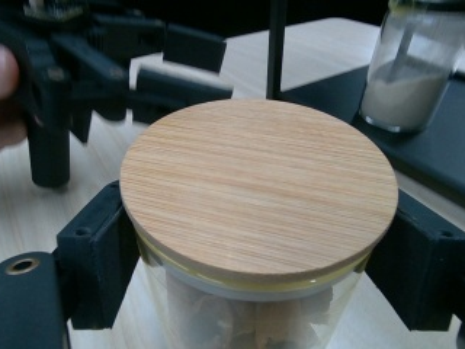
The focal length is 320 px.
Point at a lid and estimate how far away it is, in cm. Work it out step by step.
Position in the image: (259, 185)
Edge pixels: (122, 194), (397, 194)
Size in pixels = 397 - 122 = 275 px
Real size ≈ 6.7 cm
Distance from the camera = focal length · real size / size in pixels = 320 · 6.7 / 275 = 7.8 cm
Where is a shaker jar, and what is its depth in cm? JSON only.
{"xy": [427, 25], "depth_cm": 24.1}
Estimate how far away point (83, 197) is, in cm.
25.1
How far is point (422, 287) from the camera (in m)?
0.071
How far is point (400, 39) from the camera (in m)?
0.257
